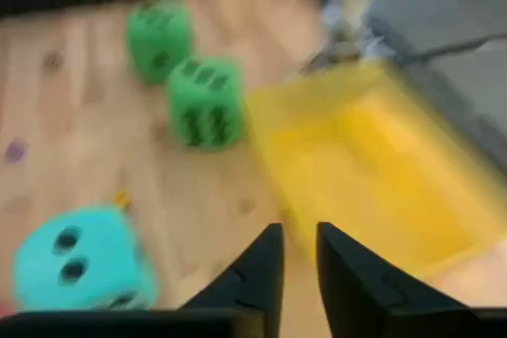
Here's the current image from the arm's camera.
To place the green die at (205, 93) at the teal die at (83, 270), which direction across the image would it travel, left or right?
=> left
Is the 2 inches finger gap too small to fit the green die at (205, 93)? Return a boolean.
=> true
Vertically in the frame, which direction is the teal die at (83, 270) from the green die at (205, 93): down or up?
=> down
In camera depth, does carrying the green die at (205, 93) to the teal die at (83, 270) take it farther from the lens or closer to the lens?
=> closer
